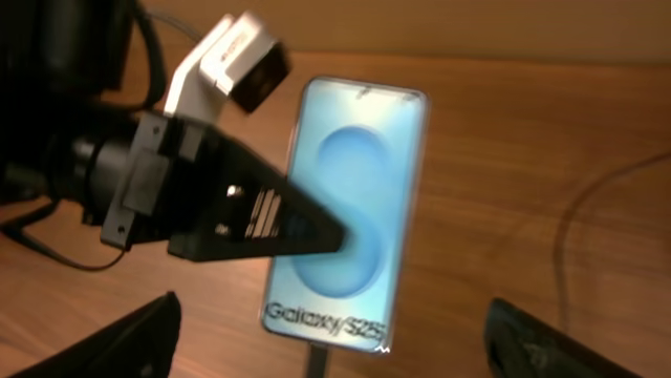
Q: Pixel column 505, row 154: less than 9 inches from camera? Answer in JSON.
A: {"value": false}
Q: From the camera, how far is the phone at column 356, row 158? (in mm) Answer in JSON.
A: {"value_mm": 182}
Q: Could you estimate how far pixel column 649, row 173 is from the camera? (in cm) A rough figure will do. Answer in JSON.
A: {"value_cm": 40}
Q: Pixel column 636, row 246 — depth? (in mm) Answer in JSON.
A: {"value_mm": 372}
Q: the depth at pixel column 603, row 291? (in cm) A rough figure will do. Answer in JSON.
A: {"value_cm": 36}
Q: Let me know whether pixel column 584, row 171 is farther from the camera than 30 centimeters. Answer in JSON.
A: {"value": true}
